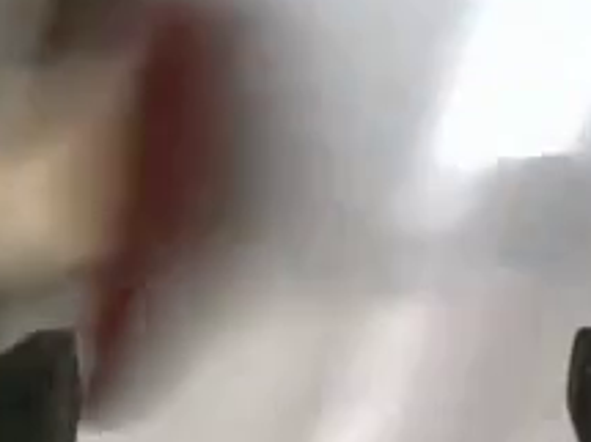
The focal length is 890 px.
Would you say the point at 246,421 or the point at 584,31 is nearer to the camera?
the point at 584,31

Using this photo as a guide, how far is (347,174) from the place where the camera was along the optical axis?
0.27 metres

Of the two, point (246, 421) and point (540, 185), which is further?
point (246, 421)

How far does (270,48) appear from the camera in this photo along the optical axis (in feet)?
0.89

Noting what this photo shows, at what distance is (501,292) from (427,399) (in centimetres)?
4.0

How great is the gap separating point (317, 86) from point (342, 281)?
59 mm

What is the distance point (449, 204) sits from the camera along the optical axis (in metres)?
0.26

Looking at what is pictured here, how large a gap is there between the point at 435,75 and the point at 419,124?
1.5 cm

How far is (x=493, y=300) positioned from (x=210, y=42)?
0.11 m

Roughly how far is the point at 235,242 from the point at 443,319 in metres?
0.07

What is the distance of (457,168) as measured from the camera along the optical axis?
25.7cm

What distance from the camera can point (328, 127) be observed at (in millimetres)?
268

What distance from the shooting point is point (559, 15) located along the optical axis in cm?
24.3

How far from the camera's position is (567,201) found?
249 mm

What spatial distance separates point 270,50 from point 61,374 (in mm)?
188

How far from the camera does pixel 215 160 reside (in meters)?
0.28

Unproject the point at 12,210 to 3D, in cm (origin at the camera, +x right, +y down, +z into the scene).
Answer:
(-8.2, -0.3, 25.3)

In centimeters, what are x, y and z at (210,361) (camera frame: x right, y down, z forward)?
(-2.8, 4.6, 29.0)

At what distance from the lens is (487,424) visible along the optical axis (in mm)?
264

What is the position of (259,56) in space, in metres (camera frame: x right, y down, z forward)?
(-0.011, -0.050, 0.271)
